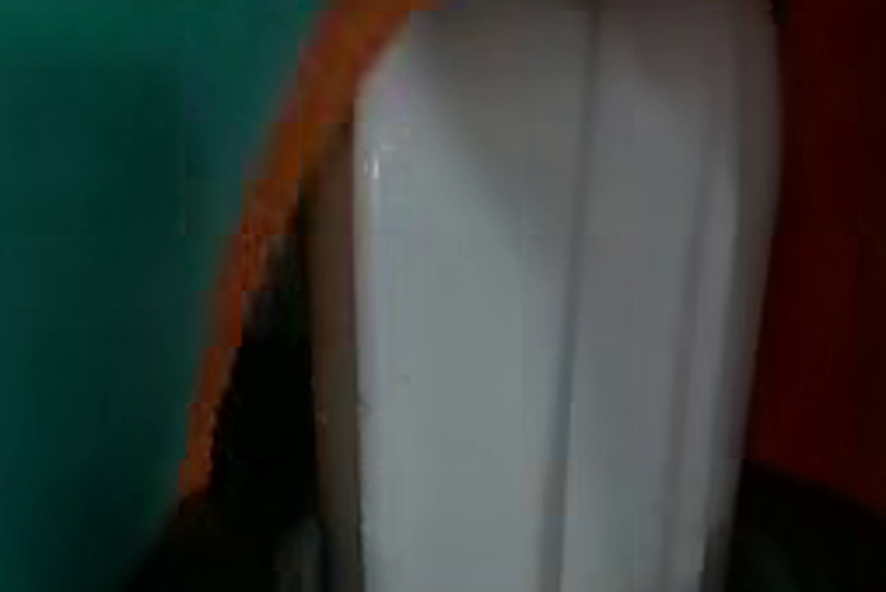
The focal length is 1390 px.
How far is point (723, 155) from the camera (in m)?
0.068
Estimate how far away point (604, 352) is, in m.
0.072
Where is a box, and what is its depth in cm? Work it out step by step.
Location: (541, 506)
Edges: (337, 506), (724, 543)
Size in pixels = √((724 - 337)² + (543 - 506)²) = 389 px
True size ≈ 2.1 cm
Distance = focal length · true size / size in pixels = 1390 · 2.1 / 389 = 7.5 cm
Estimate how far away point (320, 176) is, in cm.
7.1
